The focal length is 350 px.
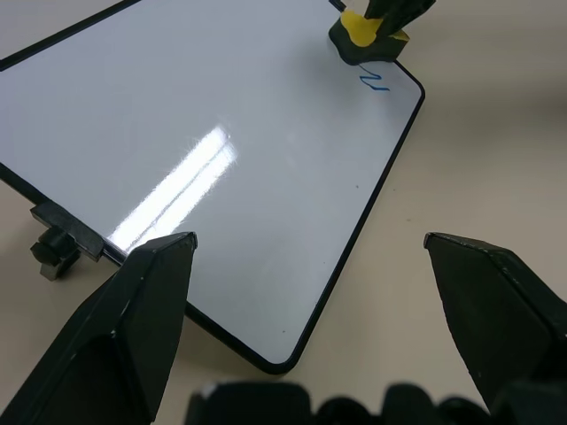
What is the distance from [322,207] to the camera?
205mm

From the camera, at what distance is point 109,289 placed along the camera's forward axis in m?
0.065

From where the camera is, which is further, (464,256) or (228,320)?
(228,320)

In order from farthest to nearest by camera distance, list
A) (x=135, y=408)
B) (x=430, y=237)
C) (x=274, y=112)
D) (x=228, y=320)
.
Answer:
(x=274, y=112), (x=228, y=320), (x=430, y=237), (x=135, y=408)

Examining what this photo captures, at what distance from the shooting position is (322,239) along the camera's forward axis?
19.7 centimetres

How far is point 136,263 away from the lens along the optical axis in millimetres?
72

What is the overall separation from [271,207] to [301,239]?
0.94 inches

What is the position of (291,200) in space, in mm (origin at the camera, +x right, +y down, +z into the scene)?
(4, -8, 198)

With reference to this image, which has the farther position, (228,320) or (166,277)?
(228,320)

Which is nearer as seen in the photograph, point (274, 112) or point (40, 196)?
point (40, 196)

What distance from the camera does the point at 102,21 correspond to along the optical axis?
179 millimetres

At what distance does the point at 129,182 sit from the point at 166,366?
0.344ft

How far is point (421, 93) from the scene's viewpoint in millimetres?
300

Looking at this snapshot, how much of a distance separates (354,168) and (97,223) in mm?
153

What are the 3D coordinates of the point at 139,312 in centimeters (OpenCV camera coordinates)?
(-2.7, 1.8, 6.4)

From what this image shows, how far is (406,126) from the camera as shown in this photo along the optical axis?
0.274m

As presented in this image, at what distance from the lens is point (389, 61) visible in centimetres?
29.4

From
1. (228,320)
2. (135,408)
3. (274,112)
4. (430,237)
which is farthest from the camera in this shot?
(274,112)

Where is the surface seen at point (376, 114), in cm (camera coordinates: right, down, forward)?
(6.9, -7.5, 26.1)

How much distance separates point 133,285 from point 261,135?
0.500 feet

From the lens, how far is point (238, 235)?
176 mm

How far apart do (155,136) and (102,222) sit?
0.051 m

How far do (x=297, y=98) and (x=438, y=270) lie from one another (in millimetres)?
165
